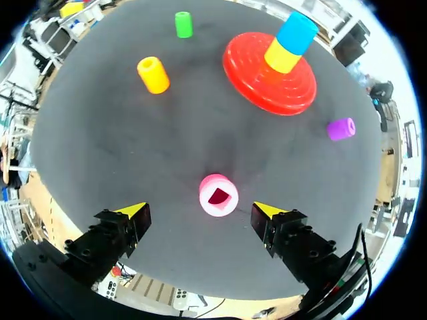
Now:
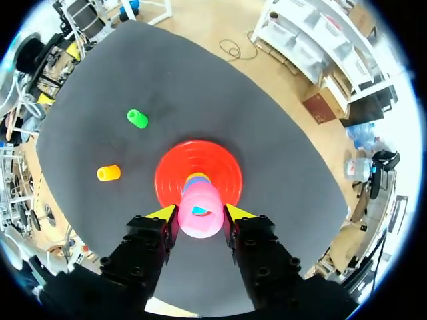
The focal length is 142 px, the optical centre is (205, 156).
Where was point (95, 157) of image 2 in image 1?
[118, 84]
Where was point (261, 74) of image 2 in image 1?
hidden
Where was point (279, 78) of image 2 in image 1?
hidden
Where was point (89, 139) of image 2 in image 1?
[105, 74]
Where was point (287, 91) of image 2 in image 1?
hidden
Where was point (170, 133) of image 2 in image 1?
[220, 35]
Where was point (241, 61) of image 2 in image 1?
hidden
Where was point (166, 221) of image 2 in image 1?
on the gripper
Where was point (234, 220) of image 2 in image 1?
on the gripper
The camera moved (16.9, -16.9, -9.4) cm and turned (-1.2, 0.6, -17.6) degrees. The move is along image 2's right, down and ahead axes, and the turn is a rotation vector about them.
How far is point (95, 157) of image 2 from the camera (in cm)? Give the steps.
In image 1: (118, 84)
Lens distortion: too large to triangulate
Depth by eye: about 27.4 cm
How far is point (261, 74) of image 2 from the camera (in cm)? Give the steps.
In image 1: hidden, so can't triangulate
Depth by eye: about 112.2 cm
